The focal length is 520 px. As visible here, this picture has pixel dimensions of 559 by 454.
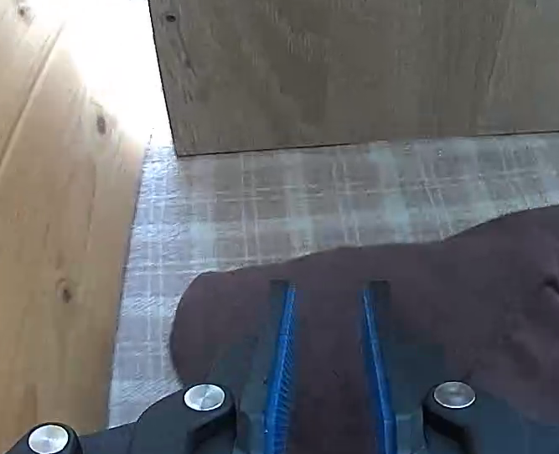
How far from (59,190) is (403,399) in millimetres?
198

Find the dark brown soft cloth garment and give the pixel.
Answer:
(505, 348)

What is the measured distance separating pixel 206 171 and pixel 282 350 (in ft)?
0.63

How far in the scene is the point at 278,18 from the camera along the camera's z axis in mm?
248

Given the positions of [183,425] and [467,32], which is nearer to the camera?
[183,425]

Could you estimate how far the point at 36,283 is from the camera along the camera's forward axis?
204 mm

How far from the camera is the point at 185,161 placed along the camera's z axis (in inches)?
11.04

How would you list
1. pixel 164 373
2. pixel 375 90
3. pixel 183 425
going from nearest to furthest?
pixel 183 425 < pixel 164 373 < pixel 375 90

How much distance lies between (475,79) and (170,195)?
0.614 feet

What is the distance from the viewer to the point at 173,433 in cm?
7.6

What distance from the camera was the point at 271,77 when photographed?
27.6 centimetres

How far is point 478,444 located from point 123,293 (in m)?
0.20

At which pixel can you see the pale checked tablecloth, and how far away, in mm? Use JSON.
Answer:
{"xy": [338, 180], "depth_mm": 271}

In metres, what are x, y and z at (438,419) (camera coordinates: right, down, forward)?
(0.024, 0.031, 0.076)

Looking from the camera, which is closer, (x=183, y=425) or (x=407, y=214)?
(x=183, y=425)

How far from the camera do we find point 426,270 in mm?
203

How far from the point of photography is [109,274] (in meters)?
0.25

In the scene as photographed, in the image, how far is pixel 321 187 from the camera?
0.27 metres

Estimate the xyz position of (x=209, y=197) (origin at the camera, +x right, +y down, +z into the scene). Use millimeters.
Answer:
(-36, -15, 267)
